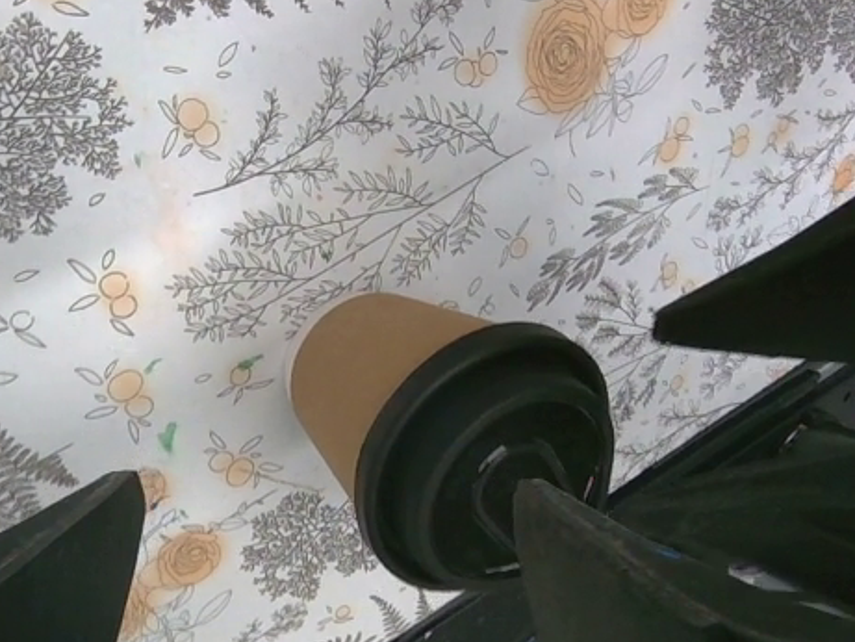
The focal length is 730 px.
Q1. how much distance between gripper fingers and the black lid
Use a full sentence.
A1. The separation between the fingertips and the black lid measures 2.7in.

